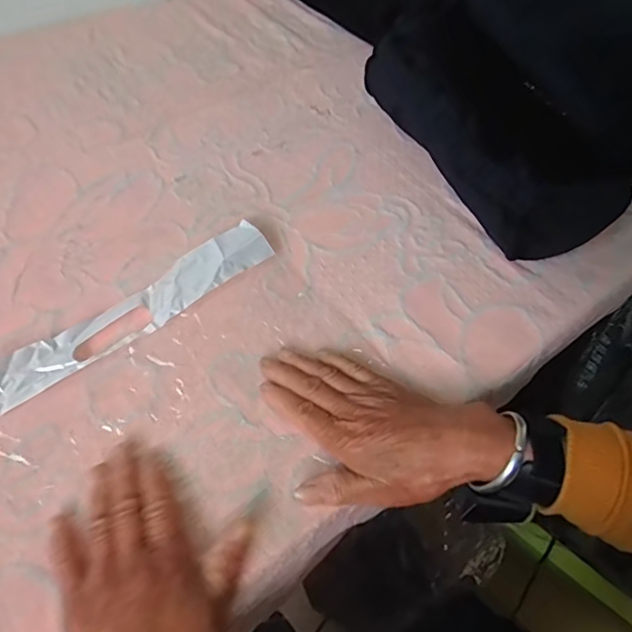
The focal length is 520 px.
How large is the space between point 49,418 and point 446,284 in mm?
339

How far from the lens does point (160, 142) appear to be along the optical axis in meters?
0.602

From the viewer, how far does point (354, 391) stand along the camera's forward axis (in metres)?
0.388

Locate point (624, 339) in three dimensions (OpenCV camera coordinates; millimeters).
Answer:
(382, 29, 626)

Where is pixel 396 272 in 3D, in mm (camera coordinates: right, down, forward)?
(76, -41, 481)

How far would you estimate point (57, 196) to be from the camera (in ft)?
1.775

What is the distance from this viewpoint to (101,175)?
0.562m

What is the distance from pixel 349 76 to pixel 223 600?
614 mm

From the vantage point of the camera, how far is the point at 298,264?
48.7 centimetres

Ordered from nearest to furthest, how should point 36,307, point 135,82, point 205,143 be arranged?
point 36,307 < point 205,143 < point 135,82

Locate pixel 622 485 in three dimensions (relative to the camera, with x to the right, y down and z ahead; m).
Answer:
(0.193, 0.106, 0.321)

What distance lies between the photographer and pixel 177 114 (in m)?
0.634

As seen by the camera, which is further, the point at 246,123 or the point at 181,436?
the point at 246,123

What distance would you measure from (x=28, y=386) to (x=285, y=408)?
19.0 cm

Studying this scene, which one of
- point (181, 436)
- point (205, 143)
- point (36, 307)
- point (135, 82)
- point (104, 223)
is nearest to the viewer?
point (181, 436)

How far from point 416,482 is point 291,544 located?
0.091 m

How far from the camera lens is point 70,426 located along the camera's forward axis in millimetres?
391

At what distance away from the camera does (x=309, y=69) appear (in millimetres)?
694

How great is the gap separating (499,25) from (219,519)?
0.539 m

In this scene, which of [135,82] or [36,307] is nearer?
[36,307]

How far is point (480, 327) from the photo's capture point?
44.1 centimetres

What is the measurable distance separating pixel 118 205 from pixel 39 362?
193mm

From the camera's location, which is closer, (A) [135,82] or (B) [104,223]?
(B) [104,223]
